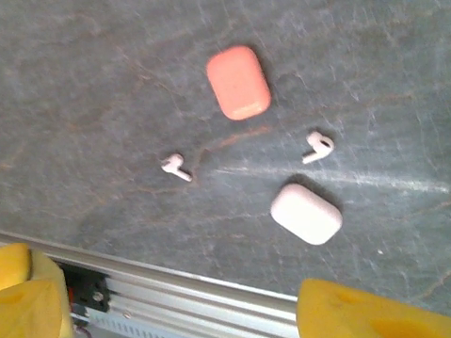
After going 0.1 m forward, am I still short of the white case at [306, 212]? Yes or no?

Yes

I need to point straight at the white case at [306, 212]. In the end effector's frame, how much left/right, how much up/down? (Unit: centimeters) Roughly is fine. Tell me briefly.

Shift 11 cm to the right and 12 cm down.

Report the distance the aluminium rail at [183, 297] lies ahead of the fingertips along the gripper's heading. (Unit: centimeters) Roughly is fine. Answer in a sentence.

The along-axis distance from the fingertips to the aluminium rail at [183, 297] works out to 28 cm.

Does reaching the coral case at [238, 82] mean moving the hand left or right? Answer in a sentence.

The side of the gripper that the coral case at [238, 82] is on is the right.

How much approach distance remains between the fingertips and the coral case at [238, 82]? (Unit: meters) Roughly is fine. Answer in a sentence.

Along the gripper's pointing direction, the coral case at [238, 82] lies ahead of the fingertips by 0.23 m.

